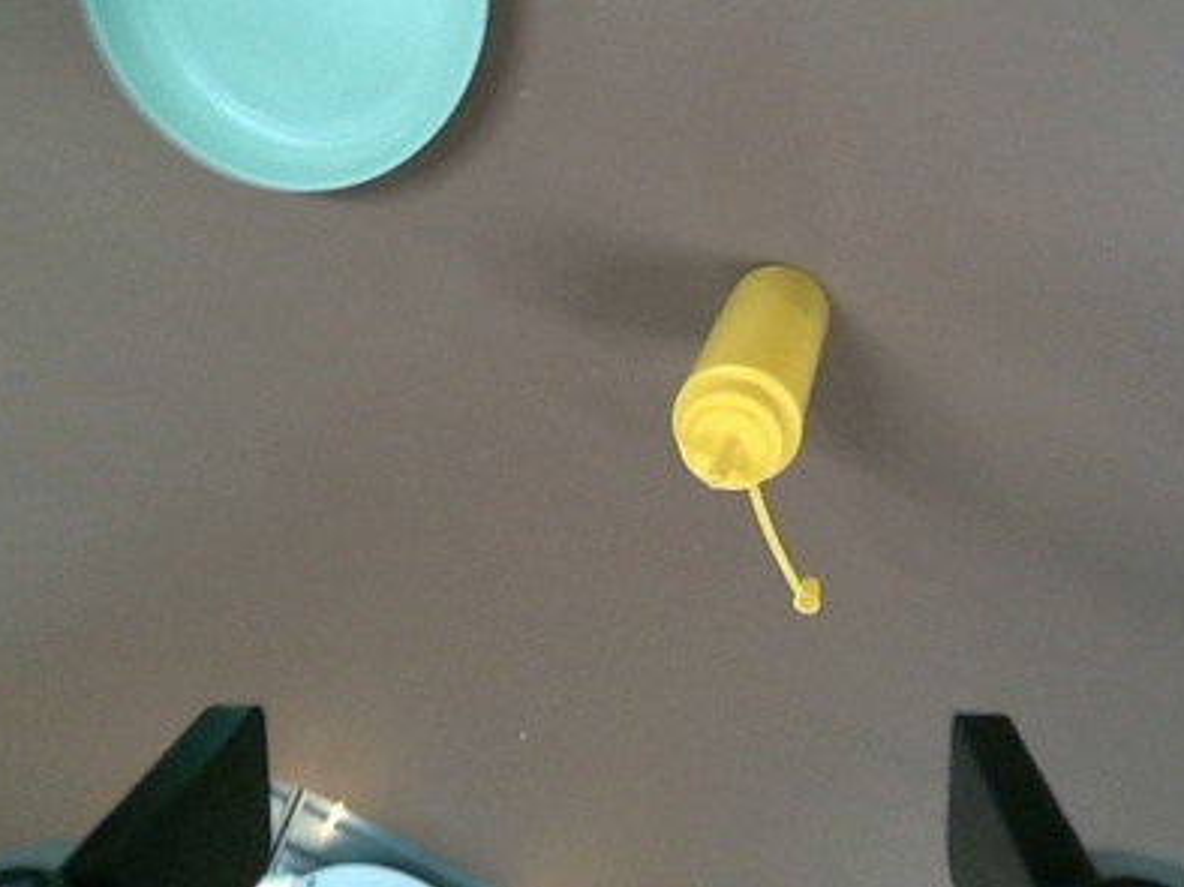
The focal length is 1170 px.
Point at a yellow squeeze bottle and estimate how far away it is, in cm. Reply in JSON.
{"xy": [743, 392], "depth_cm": 41.5}
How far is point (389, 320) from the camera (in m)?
0.59
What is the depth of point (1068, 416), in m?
0.54
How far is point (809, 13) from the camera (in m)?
0.50
